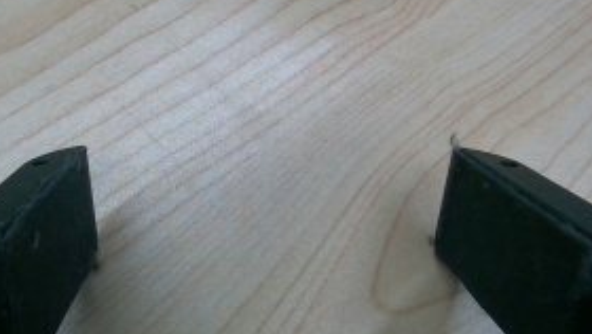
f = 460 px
Between point (x=464, y=282) and point (x=195, y=72), the one closer to the camera is point (x=464, y=282).
The distance from point (x=559, y=271) to point (x=195, y=72) is 9.2 centimetres.
The distance from the camera to point (x=168, y=332) is 9.1 centimetres.
Looking through the camera, point (x=195, y=195) is about 10.6 centimetres away.
The photo places point (x=582, y=275) at a depth of 6.5 centimetres.
From where the picture was taken, point (x=559, y=271) is about 6.8 centimetres away.
In camera coordinates, point (x=449, y=49) has a depth of 13.5 centimetres.
